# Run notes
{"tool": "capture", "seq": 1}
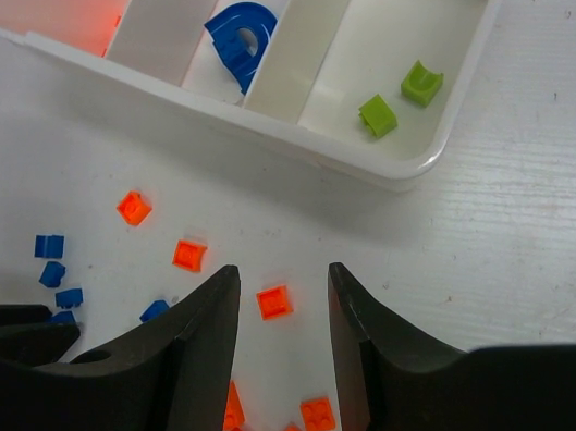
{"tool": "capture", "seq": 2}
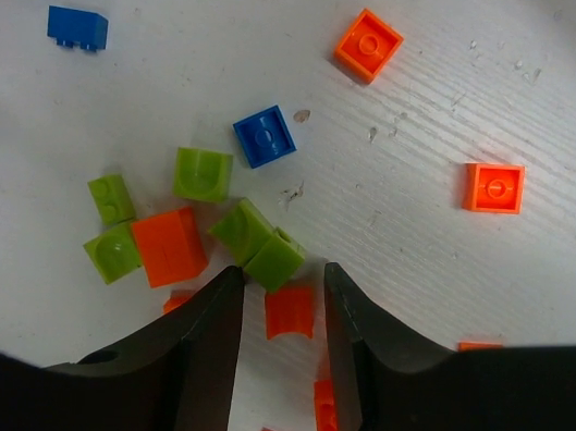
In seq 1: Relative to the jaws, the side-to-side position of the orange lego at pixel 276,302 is 0.7 cm to the left.
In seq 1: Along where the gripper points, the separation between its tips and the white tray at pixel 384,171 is 2.2 cm.
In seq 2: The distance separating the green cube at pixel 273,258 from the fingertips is 1.2 cm.
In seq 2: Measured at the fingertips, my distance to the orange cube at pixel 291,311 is 1.4 cm.
